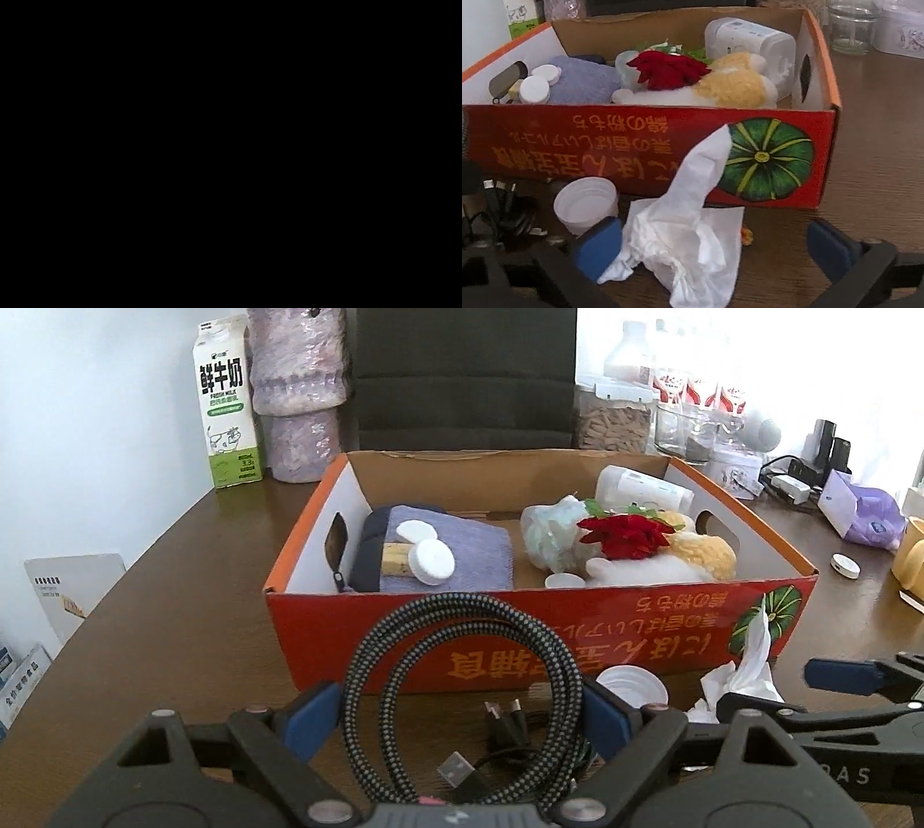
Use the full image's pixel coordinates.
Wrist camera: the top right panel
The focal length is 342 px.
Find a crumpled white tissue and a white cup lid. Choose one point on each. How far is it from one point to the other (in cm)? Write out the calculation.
Crumpled white tissue: at (688, 246), depth ≈ 16.1 cm
White cup lid: at (585, 205), depth ≈ 19.7 cm
Offset across the image ≈ 6.8 cm
Depth offset = 19.7 - 16.1 = 3.6 cm
Straight-line distance = √(offset across the image² + depth offset²) = √(6.8² + 3.6²) = 7.7 cm
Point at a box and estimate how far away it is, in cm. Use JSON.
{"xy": [647, 145], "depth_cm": 19.1}
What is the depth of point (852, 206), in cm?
20.3
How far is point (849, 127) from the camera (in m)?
0.276
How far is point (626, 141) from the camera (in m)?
0.192
